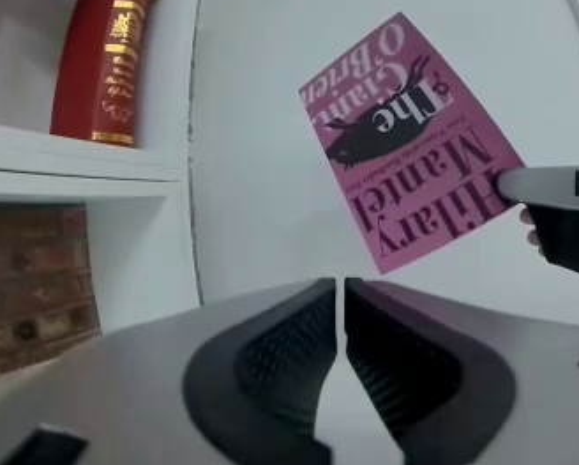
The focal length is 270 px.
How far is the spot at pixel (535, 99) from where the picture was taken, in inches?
Roughly 18.2 in
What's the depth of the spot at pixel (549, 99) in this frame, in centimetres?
Roughly 44.2 cm
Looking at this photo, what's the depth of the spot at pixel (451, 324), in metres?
Roughly 0.072 m
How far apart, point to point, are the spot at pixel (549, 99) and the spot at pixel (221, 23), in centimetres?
Roughly 98.9 cm
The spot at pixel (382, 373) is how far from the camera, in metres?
Roughly 0.095 m
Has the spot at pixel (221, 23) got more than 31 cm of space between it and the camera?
Yes
